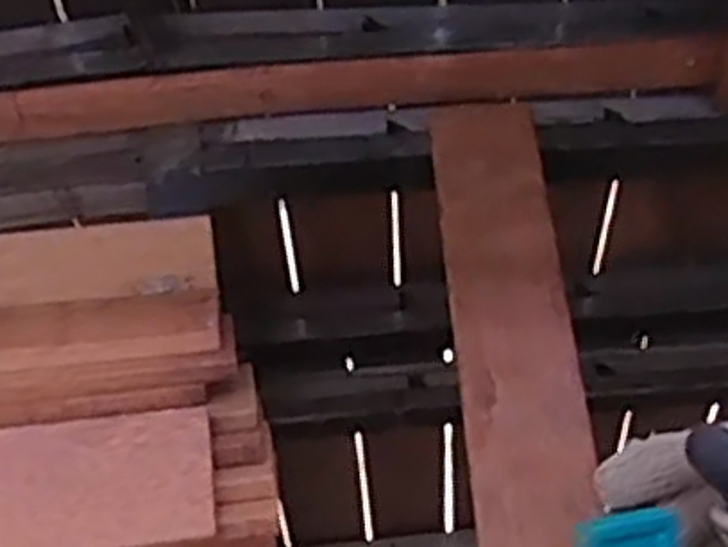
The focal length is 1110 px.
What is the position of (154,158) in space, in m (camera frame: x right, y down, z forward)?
(-0.125, -0.070, 0.683)

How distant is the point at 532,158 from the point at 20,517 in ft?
1.125

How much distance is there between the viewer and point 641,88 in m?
0.701

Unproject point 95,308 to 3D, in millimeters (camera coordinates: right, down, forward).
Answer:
(-139, 18, 597)

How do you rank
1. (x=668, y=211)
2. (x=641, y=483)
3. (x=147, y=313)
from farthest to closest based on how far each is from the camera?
(x=668, y=211) → (x=147, y=313) → (x=641, y=483)

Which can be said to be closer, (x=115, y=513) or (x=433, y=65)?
(x=115, y=513)

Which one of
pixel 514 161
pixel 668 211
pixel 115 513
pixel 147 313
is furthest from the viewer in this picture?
pixel 668 211

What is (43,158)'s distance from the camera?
0.676 metres

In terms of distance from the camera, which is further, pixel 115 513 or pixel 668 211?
pixel 668 211

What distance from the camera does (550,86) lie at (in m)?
0.694

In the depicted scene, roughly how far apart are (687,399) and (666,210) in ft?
0.578

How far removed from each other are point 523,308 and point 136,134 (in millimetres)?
257

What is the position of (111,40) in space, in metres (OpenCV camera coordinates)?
(-0.151, -0.141, 0.686)

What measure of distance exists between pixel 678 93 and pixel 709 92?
0.019 metres

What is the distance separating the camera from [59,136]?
67.5 centimetres

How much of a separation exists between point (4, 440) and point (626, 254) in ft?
1.651

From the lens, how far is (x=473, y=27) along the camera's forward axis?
71.2cm

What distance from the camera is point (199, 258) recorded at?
63.7 cm

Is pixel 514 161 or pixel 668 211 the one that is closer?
pixel 514 161

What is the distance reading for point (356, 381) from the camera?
0.876m

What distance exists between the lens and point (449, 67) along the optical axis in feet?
2.252

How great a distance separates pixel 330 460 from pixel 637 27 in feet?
1.743

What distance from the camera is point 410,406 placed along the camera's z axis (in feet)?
2.820
